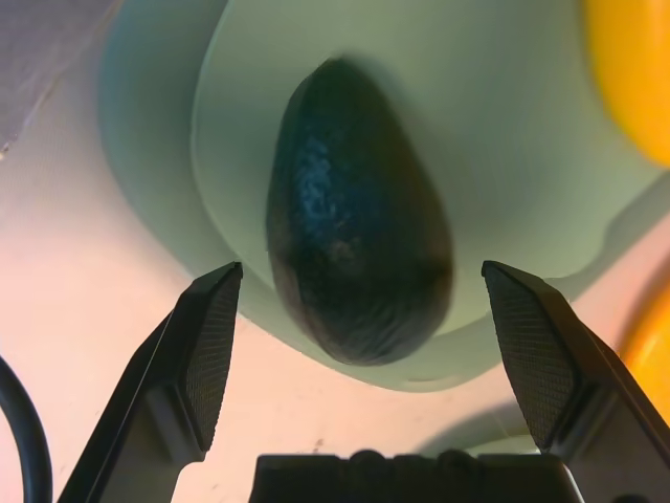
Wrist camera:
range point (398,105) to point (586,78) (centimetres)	7.5
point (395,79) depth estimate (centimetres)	14.7
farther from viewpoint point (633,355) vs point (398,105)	point (633,355)
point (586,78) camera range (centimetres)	15.7
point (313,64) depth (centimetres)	13.9
